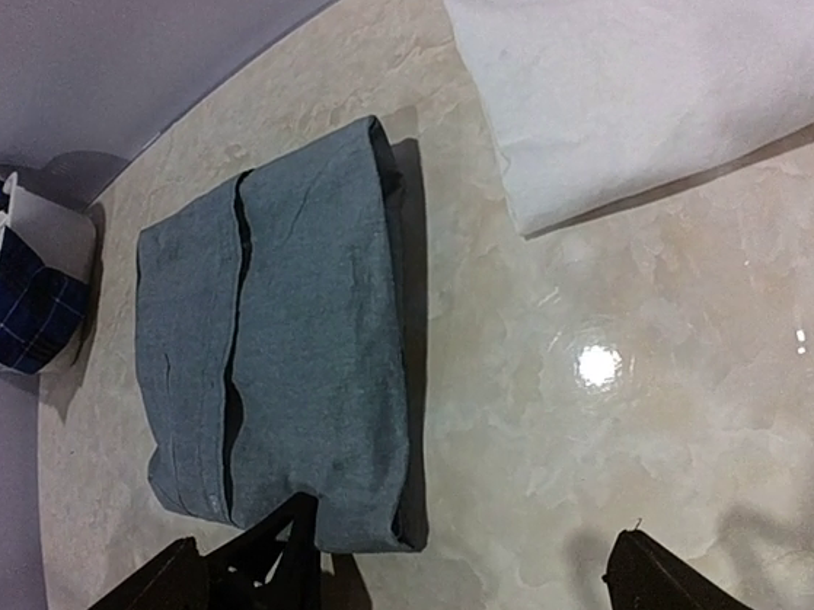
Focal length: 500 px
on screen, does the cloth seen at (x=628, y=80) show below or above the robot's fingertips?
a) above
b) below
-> a) above
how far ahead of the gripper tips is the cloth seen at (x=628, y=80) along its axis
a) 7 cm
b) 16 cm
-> b) 16 cm
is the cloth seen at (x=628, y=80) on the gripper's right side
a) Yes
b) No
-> a) Yes
